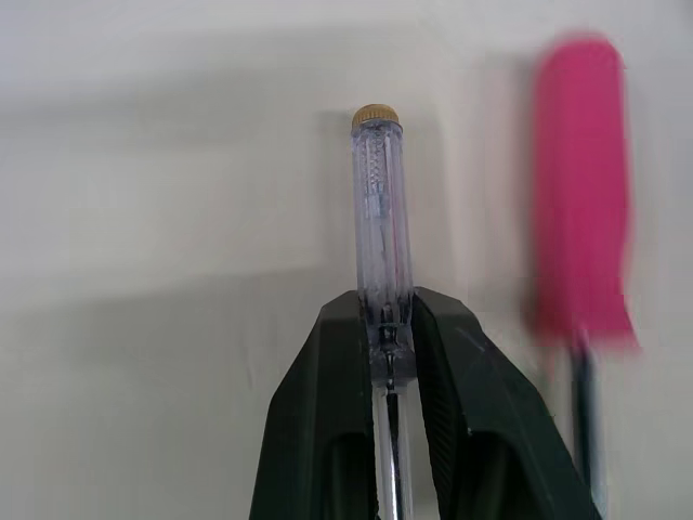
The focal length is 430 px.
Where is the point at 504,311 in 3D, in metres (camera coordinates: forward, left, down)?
(0.106, -0.038, 0.012)

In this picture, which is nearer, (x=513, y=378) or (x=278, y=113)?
(x=513, y=378)

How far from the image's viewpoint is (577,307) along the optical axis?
0.307ft

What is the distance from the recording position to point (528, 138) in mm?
112

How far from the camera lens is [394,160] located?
3.91 inches

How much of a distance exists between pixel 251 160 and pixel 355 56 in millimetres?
41

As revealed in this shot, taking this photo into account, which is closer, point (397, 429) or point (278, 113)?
point (397, 429)

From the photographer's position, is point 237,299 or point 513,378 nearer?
point 513,378

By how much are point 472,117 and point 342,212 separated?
44 mm

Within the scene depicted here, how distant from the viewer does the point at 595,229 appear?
97mm

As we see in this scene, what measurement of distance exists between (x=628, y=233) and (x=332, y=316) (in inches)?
2.84

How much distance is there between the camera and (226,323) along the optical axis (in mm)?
104

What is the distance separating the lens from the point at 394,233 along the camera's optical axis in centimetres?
9.7

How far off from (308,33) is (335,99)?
0.022 m

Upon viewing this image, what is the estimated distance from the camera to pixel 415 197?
110mm

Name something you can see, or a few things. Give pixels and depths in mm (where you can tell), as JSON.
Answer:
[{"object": "pink-handled screwdriver", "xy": [580, 196], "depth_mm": 99}, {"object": "clear-handled screwdriver", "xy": [380, 205]}]

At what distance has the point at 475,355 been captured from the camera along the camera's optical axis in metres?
0.069

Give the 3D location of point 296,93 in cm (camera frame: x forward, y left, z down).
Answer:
(11.4, 1.5, -4.5)
